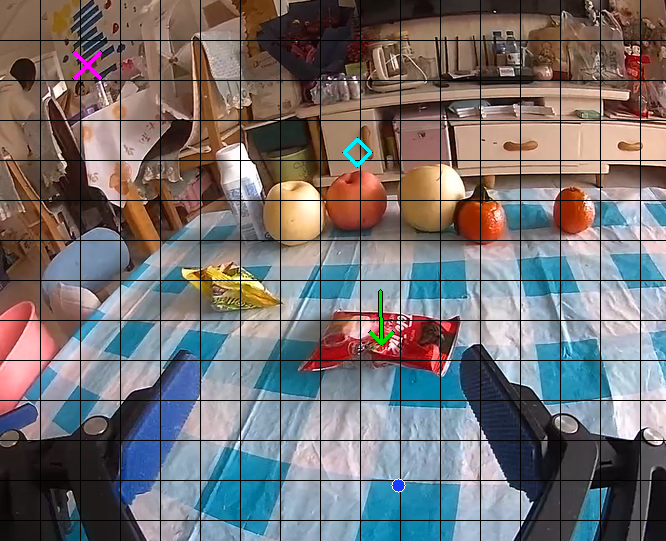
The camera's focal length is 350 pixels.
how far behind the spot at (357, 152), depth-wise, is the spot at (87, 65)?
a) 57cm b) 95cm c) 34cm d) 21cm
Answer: c
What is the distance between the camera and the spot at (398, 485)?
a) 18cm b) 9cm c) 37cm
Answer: a
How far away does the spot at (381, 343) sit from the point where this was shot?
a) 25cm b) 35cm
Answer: a
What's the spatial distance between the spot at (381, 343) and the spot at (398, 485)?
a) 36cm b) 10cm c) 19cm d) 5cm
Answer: b
